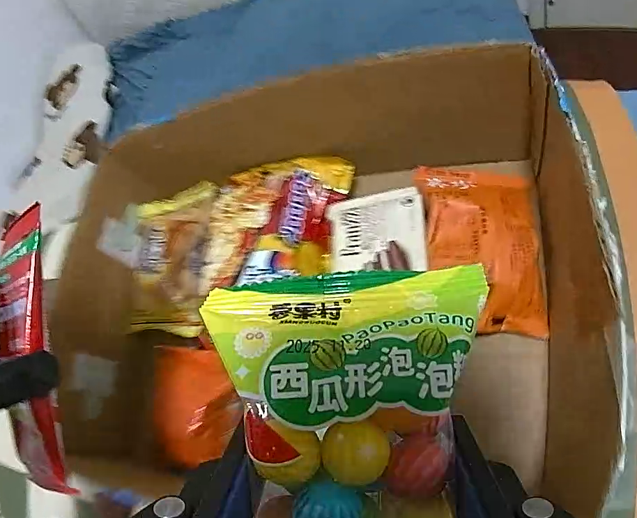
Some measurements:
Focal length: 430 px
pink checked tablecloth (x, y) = Not in the image.
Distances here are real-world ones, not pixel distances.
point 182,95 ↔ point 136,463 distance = 45.2 in.
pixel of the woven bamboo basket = Not found.
